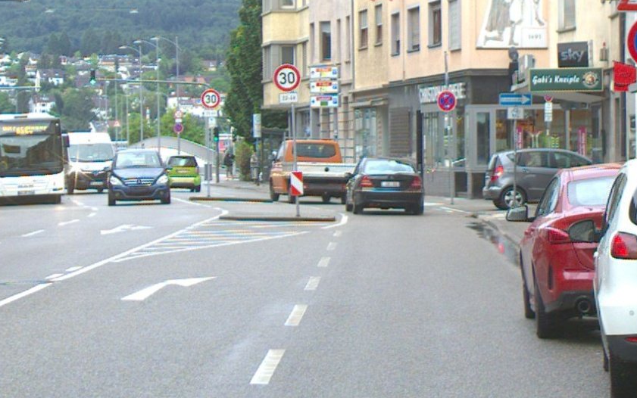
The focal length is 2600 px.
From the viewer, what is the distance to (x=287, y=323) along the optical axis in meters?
23.4

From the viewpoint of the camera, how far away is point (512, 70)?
77.1m

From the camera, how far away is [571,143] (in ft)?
246

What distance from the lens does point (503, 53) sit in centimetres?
7704

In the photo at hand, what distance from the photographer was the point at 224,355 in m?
20.0

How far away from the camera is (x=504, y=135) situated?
77161 mm

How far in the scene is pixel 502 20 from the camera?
7707 cm
